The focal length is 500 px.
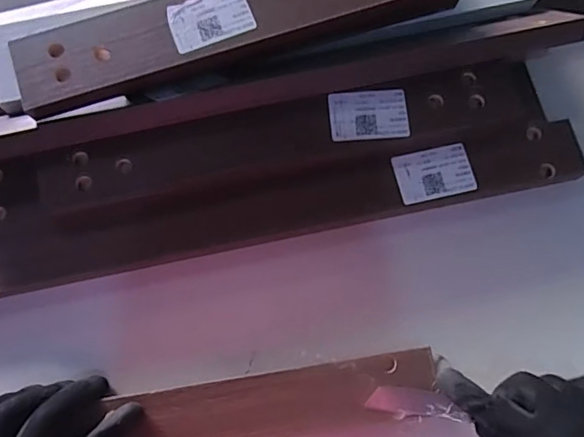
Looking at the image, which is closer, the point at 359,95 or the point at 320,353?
the point at 320,353

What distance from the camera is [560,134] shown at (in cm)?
40.7

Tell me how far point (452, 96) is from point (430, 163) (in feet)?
0.18

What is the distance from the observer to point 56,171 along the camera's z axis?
365 millimetres

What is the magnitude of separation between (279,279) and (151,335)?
107 mm

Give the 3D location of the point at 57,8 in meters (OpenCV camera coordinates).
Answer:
(-0.207, -0.185, 0.436)

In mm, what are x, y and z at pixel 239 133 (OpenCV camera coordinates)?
(-41, -65, 380)

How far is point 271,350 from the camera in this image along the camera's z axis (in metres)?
0.36

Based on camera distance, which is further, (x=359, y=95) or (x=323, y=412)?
(x=359, y=95)

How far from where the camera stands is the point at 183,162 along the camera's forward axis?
37.7 cm

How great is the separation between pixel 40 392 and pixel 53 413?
0.86 inches

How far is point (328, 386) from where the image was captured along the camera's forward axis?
34.6 cm

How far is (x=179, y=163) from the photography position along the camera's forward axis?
37.6cm

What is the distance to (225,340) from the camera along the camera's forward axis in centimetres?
37.1

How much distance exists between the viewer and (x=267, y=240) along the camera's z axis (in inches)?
15.25

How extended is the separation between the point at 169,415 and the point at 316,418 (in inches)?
4.02

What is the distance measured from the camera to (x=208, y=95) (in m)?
0.38

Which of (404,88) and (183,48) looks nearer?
(183,48)

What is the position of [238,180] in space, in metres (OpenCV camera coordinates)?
(-0.042, -0.029, 0.384)

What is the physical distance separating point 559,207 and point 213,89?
297 mm

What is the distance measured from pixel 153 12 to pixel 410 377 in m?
0.32
